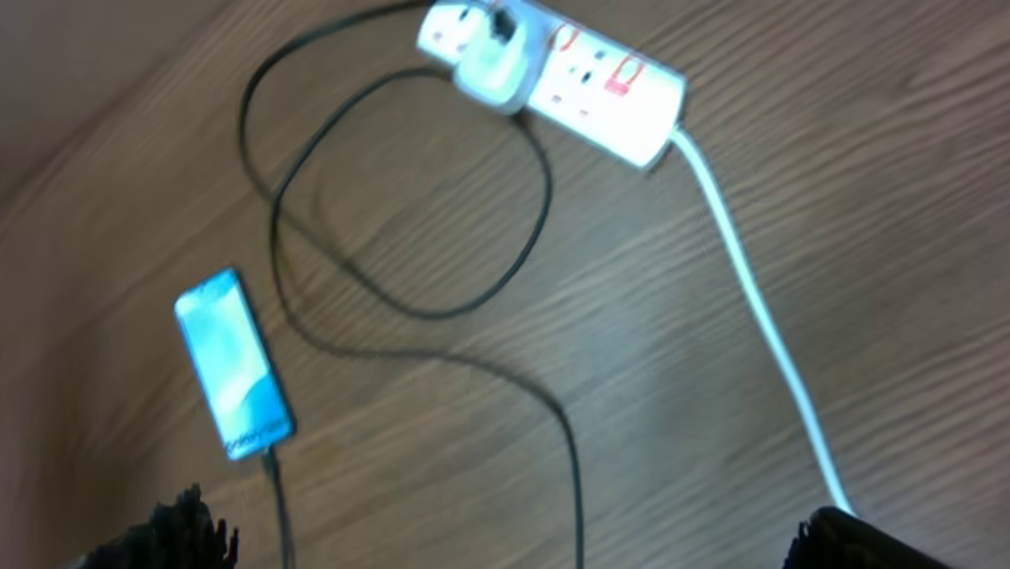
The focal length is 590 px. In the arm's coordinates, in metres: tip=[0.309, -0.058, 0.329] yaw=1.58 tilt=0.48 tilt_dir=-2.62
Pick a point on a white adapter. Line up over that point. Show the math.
White adapter: at (605, 90)
Where the gripper would land: (640, 363)
Error right in the image: about -0.023 m
Error up in the image: about 0.189 m
Image right, in the arm's axes = (cos(yaw), sin(yaw)) = (cos(1.58), sin(1.58)) = (-0.009, 1.000)
Image up, in the arm's axes = (-sin(yaw), cos(yaw)) = (-1.000, -0.009)
Move = error right * image right + error up * image up = -0.023 * (-0.009, 1.000) + 0.189 * (-1.000, -0.009) = (-0.189, -0.025) m
Goal = tip + move = (0.309, -0.058) + (-0.189, -0.025) = (0.120, -0.083) m
Distance to move = sqrt((-0.189)^2 + (-0.025)^2) = 0.191 m
Already lined up (within 0.02 m)? 0.191 >= 0.02, so no
